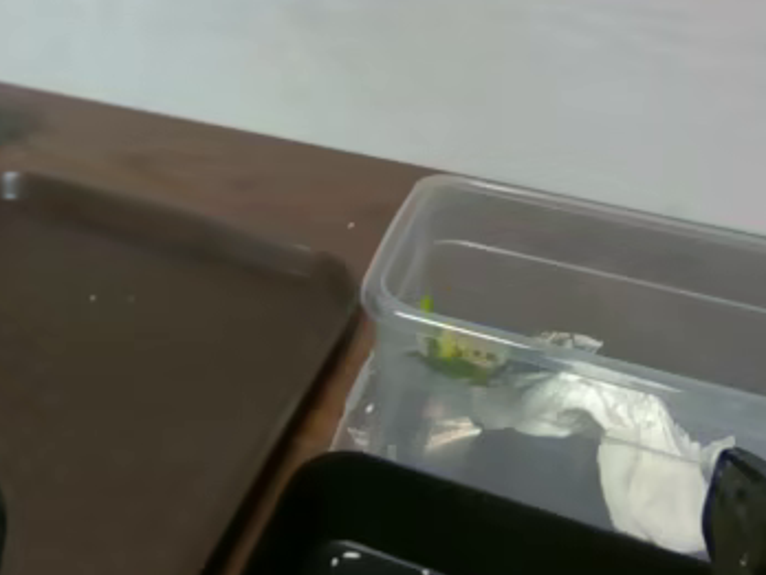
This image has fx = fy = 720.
To center the gripper on the black tray @ (x=500, y=554), go left or right?
right
Along the approach direction, how far is the black tray @ (x=500, y=554) past the fingertips in millimeters? Digits only.
124
Vertically, in the gripper's view, how far is the black tray @ (x=500, y=554) from the jaws' center line in millimeters?
139 down
